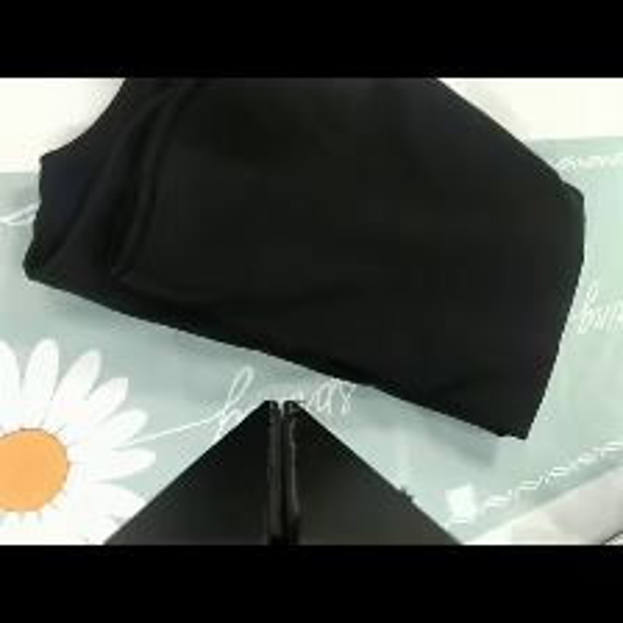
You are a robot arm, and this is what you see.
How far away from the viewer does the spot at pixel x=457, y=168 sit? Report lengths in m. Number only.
0.414

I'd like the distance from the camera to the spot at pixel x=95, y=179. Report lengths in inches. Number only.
12.0

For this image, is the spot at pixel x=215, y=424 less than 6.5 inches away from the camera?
no

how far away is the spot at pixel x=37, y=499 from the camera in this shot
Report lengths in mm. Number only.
300

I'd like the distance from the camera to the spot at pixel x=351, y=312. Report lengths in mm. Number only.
381

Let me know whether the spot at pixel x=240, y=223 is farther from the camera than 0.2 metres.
yes

